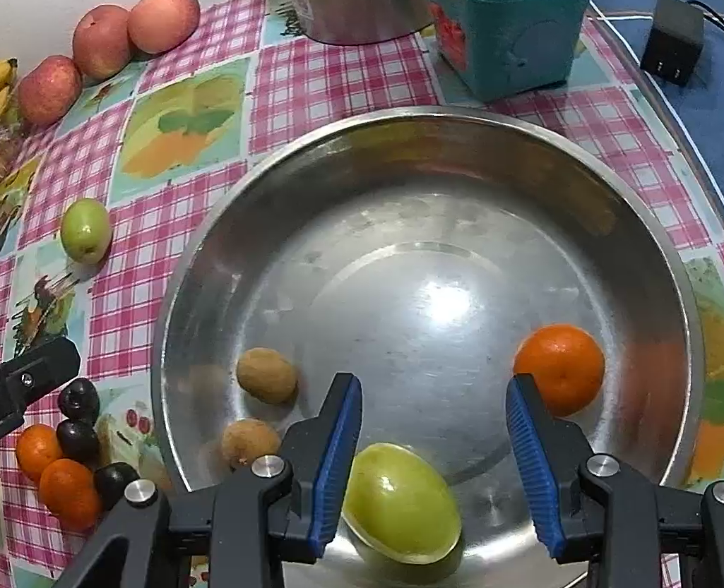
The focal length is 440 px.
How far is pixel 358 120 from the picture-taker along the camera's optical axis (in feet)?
0.669

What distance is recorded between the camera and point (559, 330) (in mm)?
152

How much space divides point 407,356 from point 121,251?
0.661ft

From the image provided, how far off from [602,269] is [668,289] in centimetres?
3.5

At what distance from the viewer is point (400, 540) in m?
0.132

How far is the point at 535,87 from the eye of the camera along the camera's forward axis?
233mm

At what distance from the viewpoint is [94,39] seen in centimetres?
31.7

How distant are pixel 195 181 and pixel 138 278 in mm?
72

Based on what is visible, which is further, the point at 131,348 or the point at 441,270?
the point at 131,348

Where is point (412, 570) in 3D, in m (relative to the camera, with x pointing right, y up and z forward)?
(0.016, -0.114, 0.152)

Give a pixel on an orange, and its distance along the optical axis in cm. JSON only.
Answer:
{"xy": [560, 359], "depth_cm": 14.5}

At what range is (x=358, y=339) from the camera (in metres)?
0.200

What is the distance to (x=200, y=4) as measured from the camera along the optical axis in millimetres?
365

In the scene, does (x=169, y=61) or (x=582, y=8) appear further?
(x=169, y=61)

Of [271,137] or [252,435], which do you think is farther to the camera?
[271,137]

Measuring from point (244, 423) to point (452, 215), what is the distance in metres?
0.139

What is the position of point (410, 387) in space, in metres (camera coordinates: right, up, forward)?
(0.020, -0.041, 0.186)

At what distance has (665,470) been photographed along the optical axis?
11.9 centimetres
